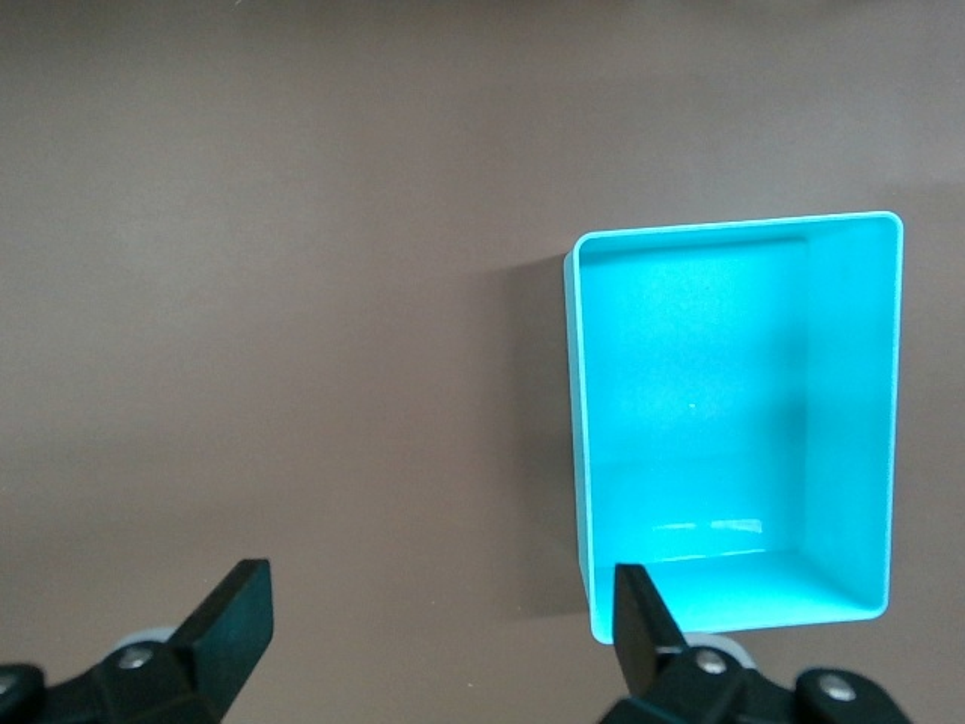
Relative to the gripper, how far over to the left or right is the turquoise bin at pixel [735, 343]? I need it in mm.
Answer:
Right by 240 mm.
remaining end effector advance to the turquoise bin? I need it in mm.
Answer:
About 368 mm.
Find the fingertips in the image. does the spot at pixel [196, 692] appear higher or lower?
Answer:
Lower.
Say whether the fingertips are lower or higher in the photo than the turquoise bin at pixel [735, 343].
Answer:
Lower.
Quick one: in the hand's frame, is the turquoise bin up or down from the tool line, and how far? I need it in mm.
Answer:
Up by 36 mm.
